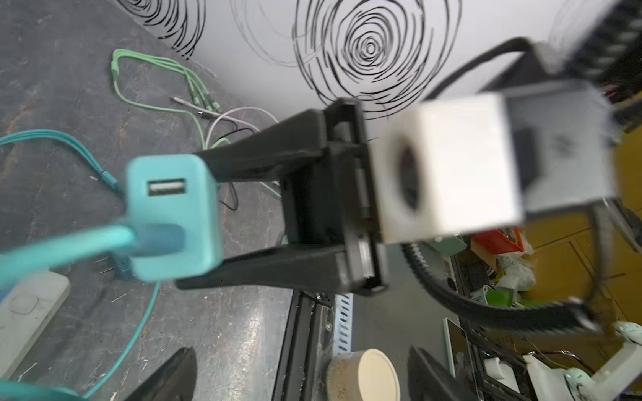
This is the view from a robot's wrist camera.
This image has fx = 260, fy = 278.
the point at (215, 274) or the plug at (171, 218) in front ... the plug at (171, 218)
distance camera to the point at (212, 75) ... 61.4 cm
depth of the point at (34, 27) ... 36.3 cm
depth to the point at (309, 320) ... 41.0 cm
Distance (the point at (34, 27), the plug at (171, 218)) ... 53.3 cm
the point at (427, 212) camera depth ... 6.7 cm
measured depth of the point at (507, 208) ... 6.3 cm
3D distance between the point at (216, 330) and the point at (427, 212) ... 33.6 cm
